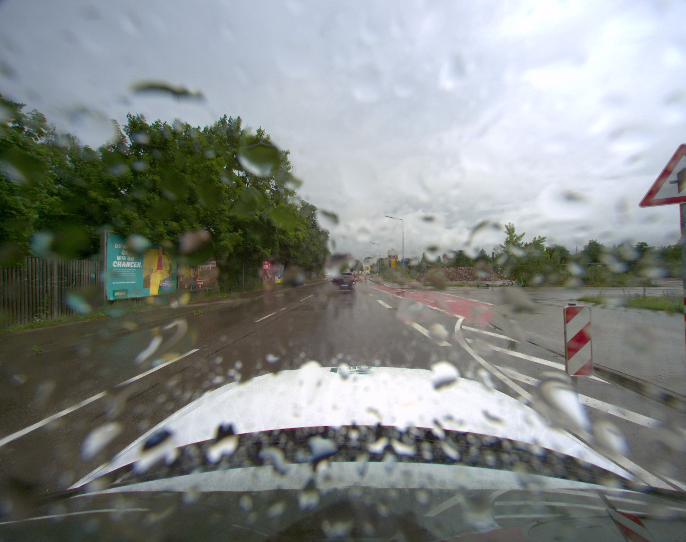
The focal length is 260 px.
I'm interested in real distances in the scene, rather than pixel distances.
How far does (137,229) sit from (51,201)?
7.81ft

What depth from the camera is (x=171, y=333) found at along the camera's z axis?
12507mm

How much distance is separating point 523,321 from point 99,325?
10588 mm

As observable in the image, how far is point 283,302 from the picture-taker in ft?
43.7

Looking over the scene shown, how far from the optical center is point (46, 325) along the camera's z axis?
7225mm

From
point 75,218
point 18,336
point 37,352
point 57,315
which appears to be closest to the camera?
point 37,352

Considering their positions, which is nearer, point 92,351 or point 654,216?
point 654,216

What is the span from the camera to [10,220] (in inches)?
261

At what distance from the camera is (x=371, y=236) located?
40192mm

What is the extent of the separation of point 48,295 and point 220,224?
755 centimetres

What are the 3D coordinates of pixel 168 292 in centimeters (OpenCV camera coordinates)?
(-877, 113, 1258)

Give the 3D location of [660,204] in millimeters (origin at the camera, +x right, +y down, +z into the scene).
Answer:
(4038, -827, 3313)

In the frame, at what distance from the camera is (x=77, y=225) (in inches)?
414

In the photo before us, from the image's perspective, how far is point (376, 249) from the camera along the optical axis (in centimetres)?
4022

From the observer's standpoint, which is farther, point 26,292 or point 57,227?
point 57,227

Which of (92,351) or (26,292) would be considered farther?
(92,351)

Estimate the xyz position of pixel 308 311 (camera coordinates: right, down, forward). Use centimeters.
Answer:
(-150, 159, 980)

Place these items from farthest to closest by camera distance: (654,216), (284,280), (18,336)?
(284,280) > (18,336) > (654,216)

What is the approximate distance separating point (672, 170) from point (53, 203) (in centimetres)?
1410

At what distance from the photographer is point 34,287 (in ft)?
24.8

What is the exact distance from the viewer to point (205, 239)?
42.0 ft

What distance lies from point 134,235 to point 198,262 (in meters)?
4.99

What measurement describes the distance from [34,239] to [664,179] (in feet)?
47.4
